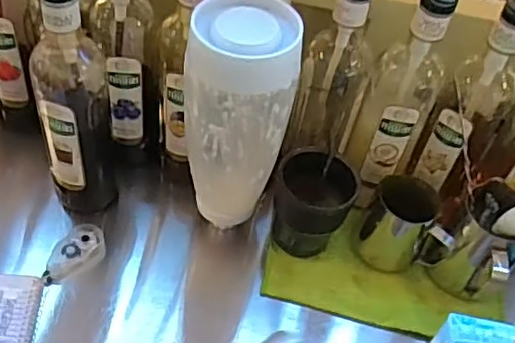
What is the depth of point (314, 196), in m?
0.647
